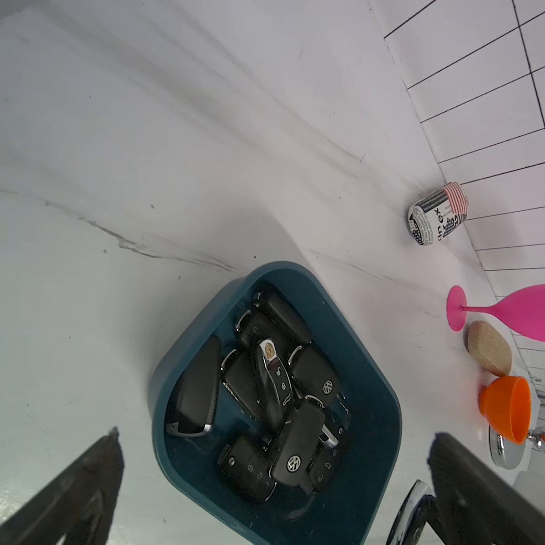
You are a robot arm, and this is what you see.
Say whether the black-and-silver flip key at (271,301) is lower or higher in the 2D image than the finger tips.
Higher.
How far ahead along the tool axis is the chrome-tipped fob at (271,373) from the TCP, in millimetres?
132
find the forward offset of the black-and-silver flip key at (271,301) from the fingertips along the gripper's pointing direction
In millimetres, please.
167
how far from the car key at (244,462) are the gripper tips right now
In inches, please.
7.6
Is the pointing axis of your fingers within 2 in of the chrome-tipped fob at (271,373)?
No.
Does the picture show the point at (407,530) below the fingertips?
Yes.
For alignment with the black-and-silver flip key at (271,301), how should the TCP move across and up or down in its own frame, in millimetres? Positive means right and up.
[2, -54]
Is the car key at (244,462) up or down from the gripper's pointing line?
down
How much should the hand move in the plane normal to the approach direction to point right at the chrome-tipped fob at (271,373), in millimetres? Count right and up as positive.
[2, -98]
